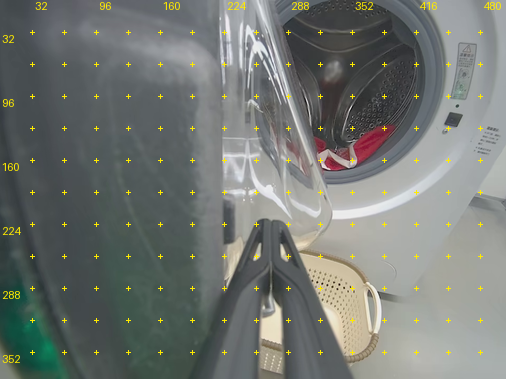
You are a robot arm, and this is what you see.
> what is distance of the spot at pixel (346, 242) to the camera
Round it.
Around 55 cm
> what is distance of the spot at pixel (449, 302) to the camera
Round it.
Around 63 cm
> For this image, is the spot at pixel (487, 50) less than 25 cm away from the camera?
No
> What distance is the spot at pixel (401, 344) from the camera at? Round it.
Around 53 cm
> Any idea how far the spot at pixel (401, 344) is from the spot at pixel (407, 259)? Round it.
Around 19 cm
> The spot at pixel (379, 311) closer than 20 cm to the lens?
No
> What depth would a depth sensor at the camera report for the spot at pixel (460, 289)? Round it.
Around 67 cm
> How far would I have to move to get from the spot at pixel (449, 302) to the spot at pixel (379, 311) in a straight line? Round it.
Around 38 cm
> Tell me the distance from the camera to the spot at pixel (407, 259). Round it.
Around 53 cm
